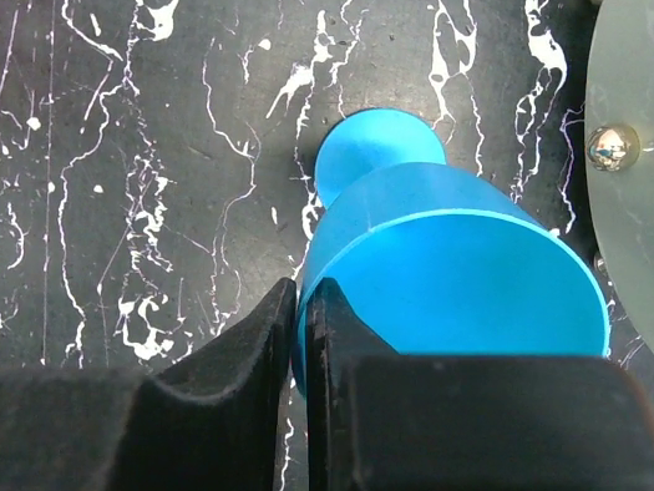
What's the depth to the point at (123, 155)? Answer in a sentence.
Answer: That's 27.7 cm.
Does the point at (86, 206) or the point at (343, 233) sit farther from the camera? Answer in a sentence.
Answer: I think the point at (86, 206).
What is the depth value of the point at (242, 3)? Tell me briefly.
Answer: Somewhere near 25.8 cm.
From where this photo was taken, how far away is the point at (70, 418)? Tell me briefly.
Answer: Around 3.2 cm.
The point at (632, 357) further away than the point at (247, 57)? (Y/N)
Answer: Y
